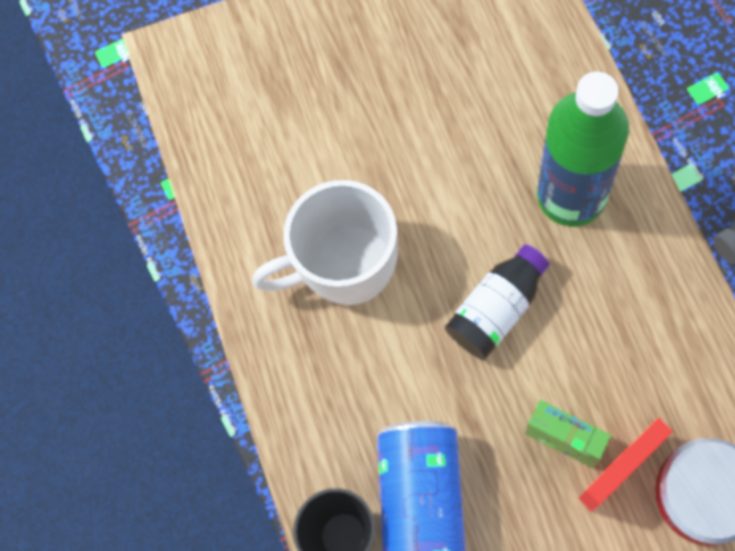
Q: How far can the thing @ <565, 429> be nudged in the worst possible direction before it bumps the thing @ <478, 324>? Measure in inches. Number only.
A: 2.4
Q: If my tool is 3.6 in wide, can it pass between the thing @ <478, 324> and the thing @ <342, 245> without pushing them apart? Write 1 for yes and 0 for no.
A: 0
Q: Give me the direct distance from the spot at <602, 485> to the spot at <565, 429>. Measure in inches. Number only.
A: 2.1
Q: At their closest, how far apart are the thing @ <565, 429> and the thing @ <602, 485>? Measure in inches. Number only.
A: 0.3
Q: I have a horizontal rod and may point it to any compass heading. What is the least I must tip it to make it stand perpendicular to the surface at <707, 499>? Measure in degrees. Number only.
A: 90
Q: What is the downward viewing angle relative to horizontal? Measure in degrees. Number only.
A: 71
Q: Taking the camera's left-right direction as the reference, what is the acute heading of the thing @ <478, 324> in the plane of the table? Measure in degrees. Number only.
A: 50
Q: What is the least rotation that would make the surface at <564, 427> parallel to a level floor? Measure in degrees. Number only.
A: 0
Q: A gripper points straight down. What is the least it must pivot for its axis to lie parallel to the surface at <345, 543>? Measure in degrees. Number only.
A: 90
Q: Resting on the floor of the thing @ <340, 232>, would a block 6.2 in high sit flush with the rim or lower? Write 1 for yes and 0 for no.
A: 0
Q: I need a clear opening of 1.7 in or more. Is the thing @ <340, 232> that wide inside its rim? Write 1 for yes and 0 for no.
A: 1
